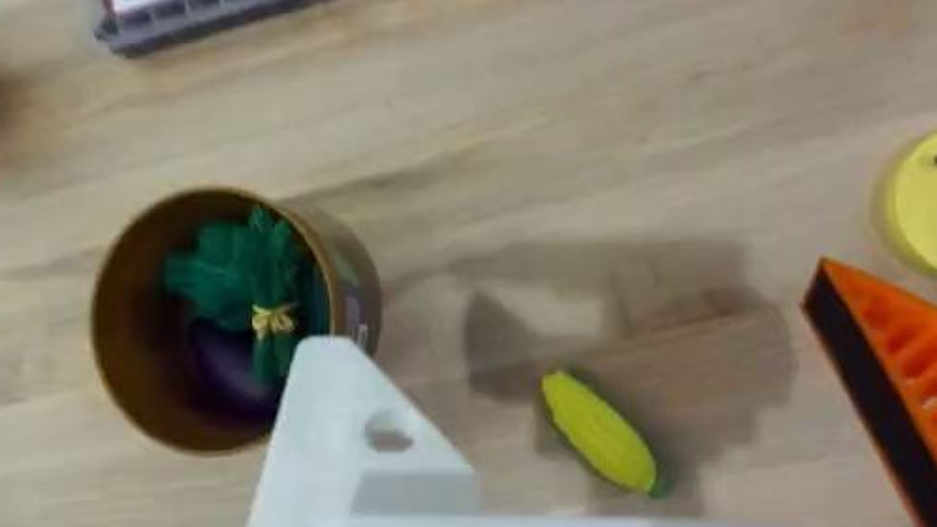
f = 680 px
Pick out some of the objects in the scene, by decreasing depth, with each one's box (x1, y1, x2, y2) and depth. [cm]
- brown cup: [90, 188, 382, 455], 40.3 cm
- yellow toy corn: [542, 369, 668, 497], 39.0 cm

